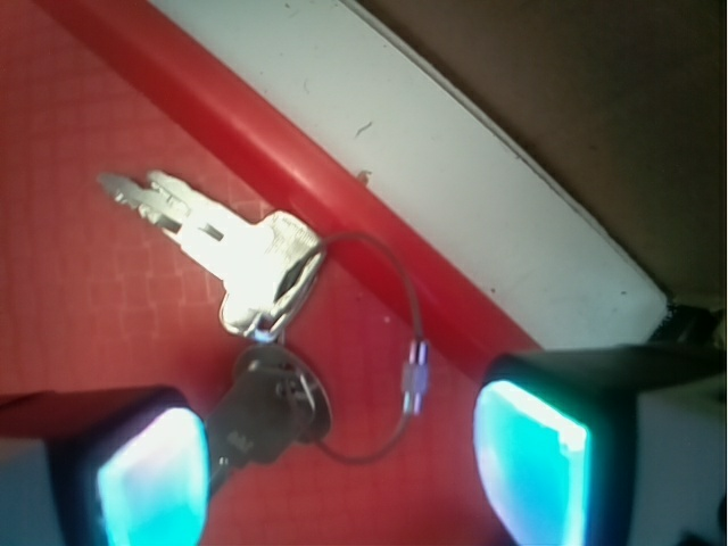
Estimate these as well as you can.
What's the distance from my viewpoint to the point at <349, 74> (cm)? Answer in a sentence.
It's about 10.7 centimetres away.

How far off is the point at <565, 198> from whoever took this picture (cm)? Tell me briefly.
Around 11.4 centimetres.

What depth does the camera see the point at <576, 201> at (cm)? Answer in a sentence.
The depth is 11.5 centimetres.

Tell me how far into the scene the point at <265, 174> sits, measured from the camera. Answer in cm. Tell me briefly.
9.3 centimetres or so.

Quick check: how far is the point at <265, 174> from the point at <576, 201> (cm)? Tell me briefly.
Close to 9.5 centimetres.

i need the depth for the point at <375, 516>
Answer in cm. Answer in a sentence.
That's 10.9 centimetres.

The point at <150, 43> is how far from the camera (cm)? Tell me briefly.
8.3 centimetres from the camera.

